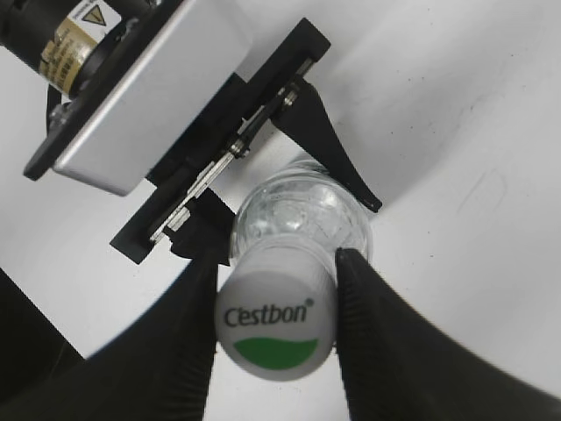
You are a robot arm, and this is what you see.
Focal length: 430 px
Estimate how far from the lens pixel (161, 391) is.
64mm
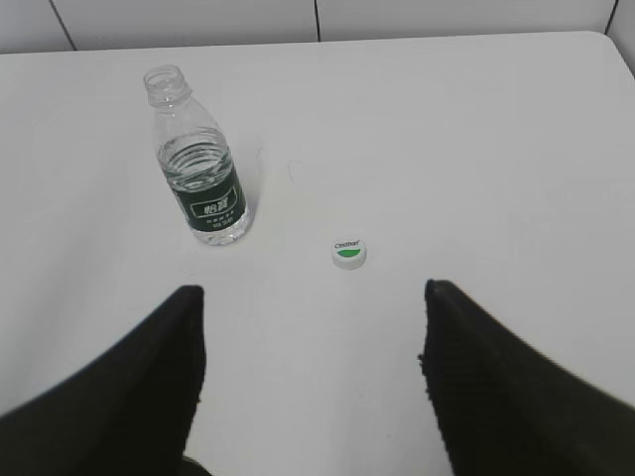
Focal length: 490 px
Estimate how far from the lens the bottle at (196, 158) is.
393mm
